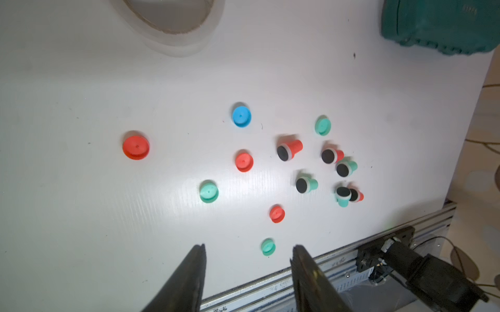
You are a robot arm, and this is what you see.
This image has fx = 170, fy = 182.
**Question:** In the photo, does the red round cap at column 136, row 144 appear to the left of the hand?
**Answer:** Yes

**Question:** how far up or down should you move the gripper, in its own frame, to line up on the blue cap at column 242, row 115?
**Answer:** 2.7 cm up

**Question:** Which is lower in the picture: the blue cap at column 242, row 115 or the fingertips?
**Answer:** The fingertips

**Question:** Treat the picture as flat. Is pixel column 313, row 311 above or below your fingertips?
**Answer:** Below

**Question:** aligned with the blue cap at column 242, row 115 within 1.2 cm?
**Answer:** No

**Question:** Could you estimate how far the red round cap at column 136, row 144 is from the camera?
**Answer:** About 20.0 cm

